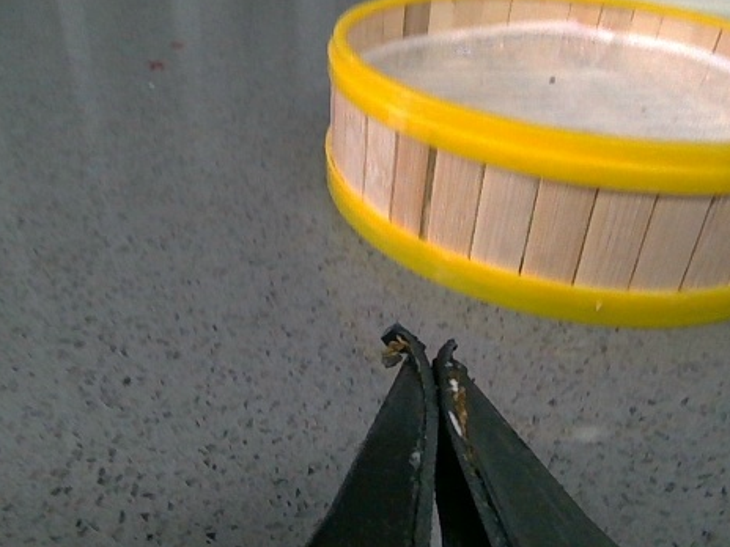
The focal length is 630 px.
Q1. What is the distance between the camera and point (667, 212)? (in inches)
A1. It's 8 in away.

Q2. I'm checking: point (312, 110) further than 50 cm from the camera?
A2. No

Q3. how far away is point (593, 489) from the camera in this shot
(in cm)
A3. It's about 16 cm away.

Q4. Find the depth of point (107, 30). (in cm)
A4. 48 cm, roughly.

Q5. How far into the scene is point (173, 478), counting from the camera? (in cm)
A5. Maybe 16 cm.

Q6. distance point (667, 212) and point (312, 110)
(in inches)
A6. The distance is about 9 in.

